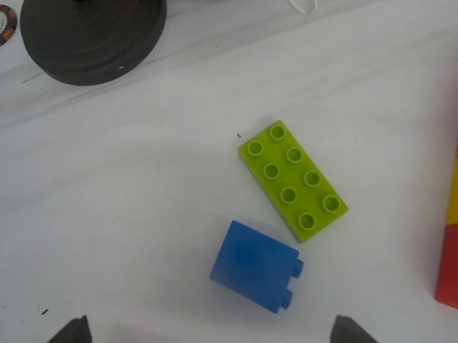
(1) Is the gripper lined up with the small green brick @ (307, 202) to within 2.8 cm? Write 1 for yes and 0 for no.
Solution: 0
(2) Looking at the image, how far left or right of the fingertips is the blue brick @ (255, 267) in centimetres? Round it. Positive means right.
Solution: 2
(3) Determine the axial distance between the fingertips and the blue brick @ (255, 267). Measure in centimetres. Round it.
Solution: 5
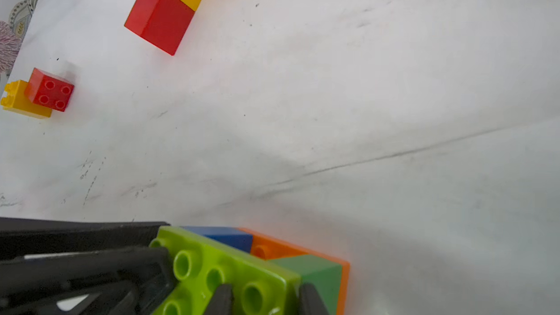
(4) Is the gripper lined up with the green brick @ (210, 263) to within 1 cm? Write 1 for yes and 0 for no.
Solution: 0
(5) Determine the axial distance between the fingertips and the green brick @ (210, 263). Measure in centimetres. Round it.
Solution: 1
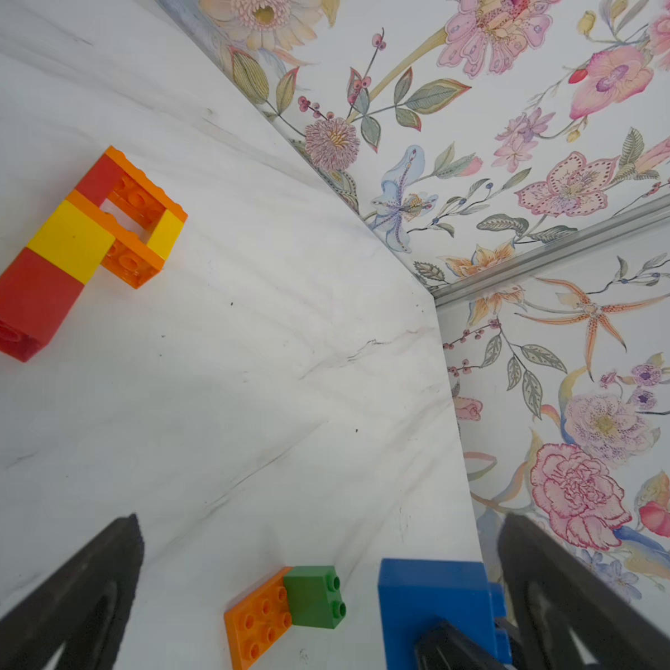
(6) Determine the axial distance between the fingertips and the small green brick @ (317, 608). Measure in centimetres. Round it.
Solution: 9
